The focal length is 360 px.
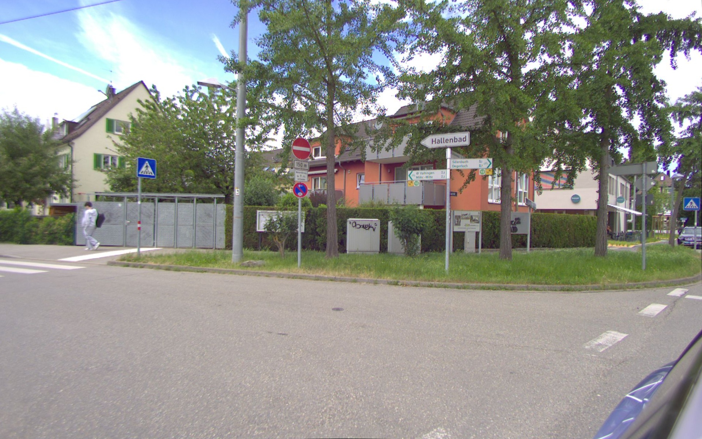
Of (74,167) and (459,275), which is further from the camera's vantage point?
(74,167)

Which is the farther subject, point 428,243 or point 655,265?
point 428,243

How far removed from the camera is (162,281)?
27.3ft

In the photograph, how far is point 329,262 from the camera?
997cm

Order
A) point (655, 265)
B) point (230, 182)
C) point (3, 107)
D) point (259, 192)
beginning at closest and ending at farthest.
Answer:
point (655, 265) → point (259, 192) → point (230, 182) → point (3, 107)

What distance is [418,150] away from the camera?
10.7 meters

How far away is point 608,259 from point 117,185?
73.9 ft

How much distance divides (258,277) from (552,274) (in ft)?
23.6

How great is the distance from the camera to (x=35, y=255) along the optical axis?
42.1 feet

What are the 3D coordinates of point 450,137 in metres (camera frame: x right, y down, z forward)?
(2.64, -1.89, 9.18)

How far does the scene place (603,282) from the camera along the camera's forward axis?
8.71 metres

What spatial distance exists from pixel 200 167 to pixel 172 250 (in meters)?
7.43

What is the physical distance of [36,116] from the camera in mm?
23146

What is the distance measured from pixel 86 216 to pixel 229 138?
984 centimetres

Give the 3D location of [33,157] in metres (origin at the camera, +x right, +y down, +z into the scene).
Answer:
(-19.02, -3.37, 22.05)

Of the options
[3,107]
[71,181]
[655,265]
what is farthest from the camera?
[71,181]

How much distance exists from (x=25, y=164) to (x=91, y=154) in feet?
21.5

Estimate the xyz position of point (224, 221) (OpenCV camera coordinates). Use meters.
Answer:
(-5.08, 0.25, 15.12)

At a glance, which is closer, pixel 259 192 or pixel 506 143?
pixel 506 143

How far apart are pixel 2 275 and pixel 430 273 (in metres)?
10.4

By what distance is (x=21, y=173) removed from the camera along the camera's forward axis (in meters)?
21.5

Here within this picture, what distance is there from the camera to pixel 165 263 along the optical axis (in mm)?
10627

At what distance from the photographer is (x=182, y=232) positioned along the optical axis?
15.2 m
